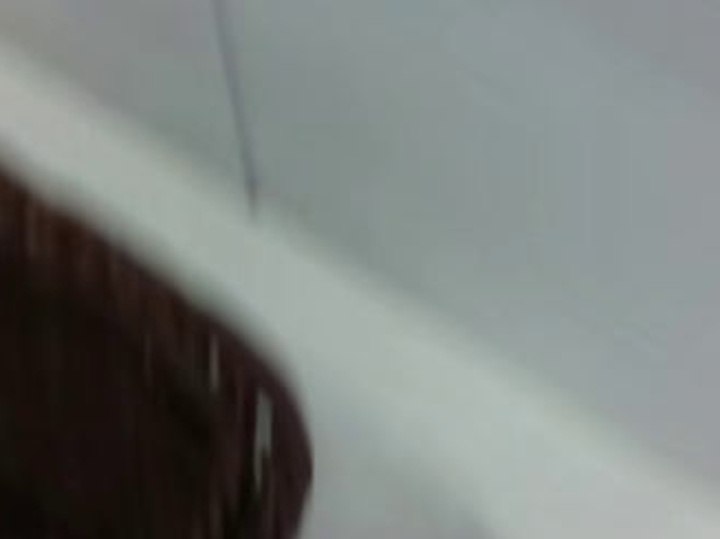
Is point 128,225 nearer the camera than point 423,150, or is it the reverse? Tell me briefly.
Weighing point 128,225 against point 423,150 for camera distance, the nearer is point 423,150.
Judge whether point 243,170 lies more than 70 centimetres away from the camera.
No.
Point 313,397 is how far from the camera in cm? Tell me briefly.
Measured from the camera, point 313,397 is 48.2 centimetres away.
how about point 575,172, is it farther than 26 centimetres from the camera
Yes.
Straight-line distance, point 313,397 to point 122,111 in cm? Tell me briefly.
Taking depth into account, point 313,397 and point 122,111 are 14.3 centimetres apart.
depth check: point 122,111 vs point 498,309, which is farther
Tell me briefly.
When point 122,111 and point 498,309 are compared by camera distance, the farther is point 122,111.
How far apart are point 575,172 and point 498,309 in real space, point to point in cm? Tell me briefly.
Measured in 3D, the distance from point 575,172 to point 498,309 is 8.7 centimetres.
